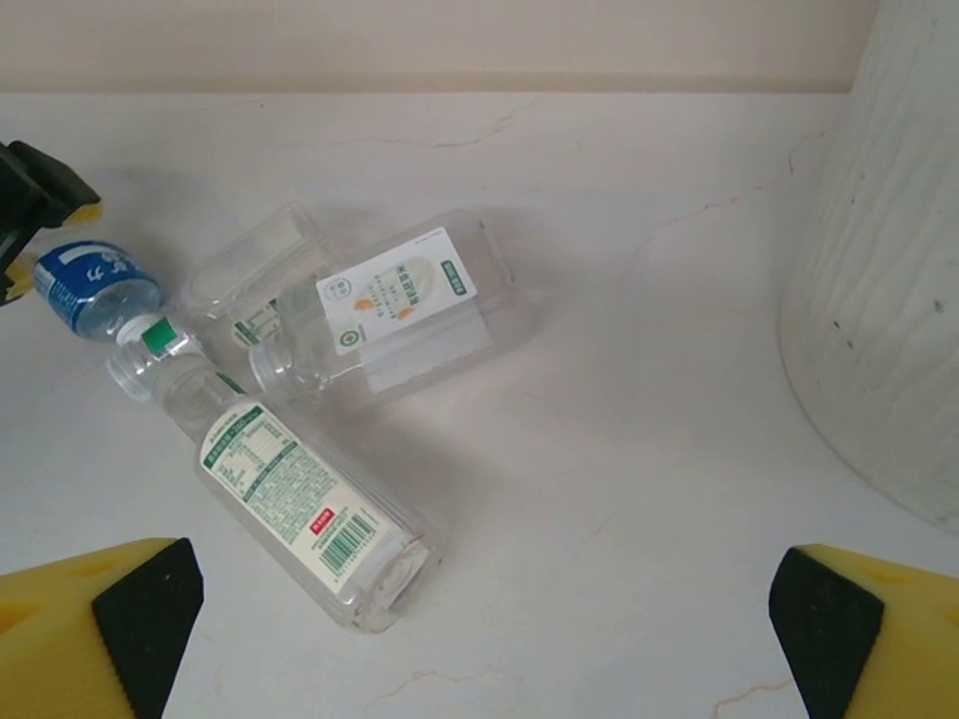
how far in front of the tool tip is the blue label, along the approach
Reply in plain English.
Around 300mm to go.
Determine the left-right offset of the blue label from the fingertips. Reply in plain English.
Around 270mm left.
